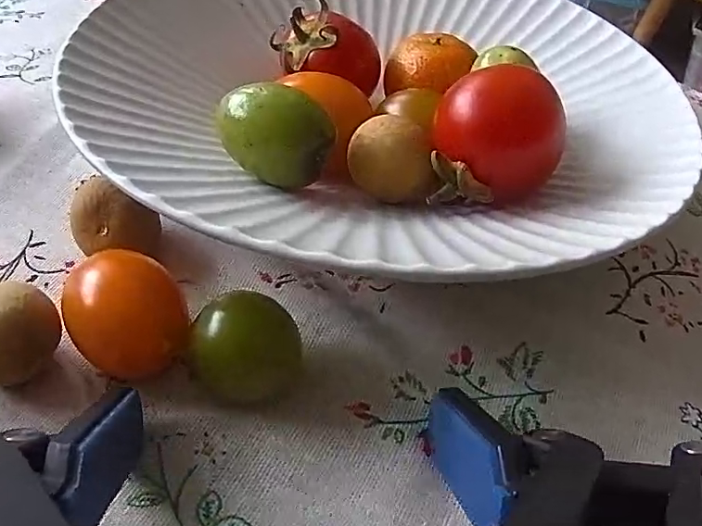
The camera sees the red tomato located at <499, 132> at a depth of 17.5 cm.
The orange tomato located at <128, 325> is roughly 2.9 cm across.
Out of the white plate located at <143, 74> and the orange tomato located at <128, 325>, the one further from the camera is the white plate.
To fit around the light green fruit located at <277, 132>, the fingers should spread 3.4 cm.
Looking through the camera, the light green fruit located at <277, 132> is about 18.3 cm away.
